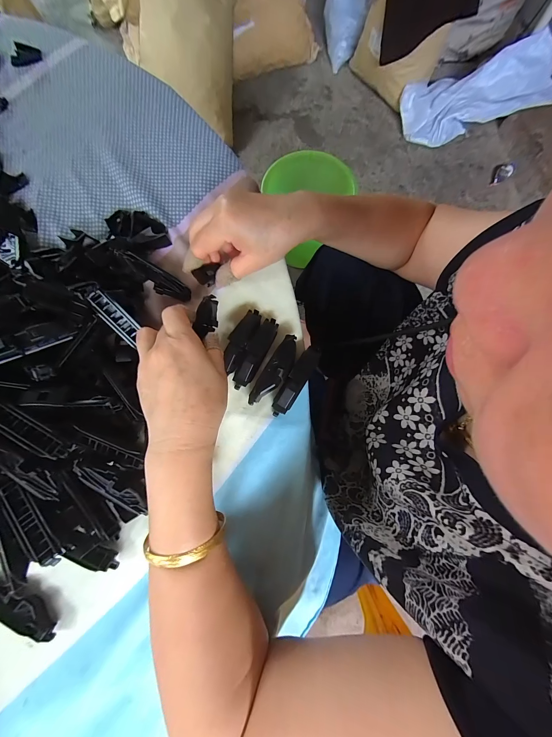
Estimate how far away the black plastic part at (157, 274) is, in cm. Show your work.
Edges: (114, 251), (190, 299)
Actual span ≈ 9.3 cm
Span in pixels = √((190 − 114)² + (299 − 251)²) = 90 px
Focal length ≈ 270 px
Distance = focal length × actual span ÷ span in pixels = 270 × 9.3 ÷ 90 = 27.9 cm
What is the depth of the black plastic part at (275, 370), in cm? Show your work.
Edges: (295, 336), (251, 405)
Actual span ≈ 8.2 cm
Span in pixels = √((295 − 251)² + (405 − 336)²) = 82 px
Distance = focal length × actual span ÷ span in pixels = 270 × 8.2 ÷ 82 = 27.0 cm
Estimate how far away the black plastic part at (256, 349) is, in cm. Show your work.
Edges: (274, 319), (236, 389)
Actual span ≈ 8.2 cm
Span in pixels = √((274 − 236)² + (389 − 319)²) = 80 px
Distance = focal length × actual span ÷ span in pixels = 270 × 8.2 ÷ 80 = 27.7 cm
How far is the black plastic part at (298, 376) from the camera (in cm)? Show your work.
Edges: (315, 349), (275, 415)
Actual span ≈ 7.8 cm
Span in pixels = √((315 − 275)² + (415 − 349)²) = 77 px
Distance = focal length × actual span ÷ span in pixels = 270 × 7.8 ÷ 77 = 27.4 cm
